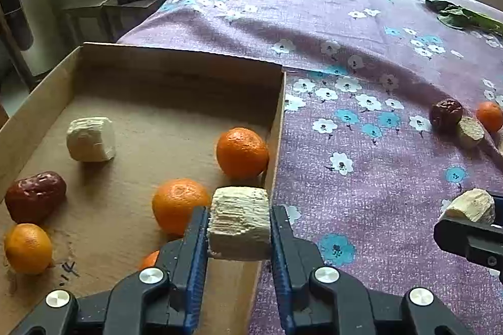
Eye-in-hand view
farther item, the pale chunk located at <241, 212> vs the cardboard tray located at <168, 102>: the cardboard tray
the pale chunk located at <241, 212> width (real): 2.0 centimetres
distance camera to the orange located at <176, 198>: 17.4 centimetres
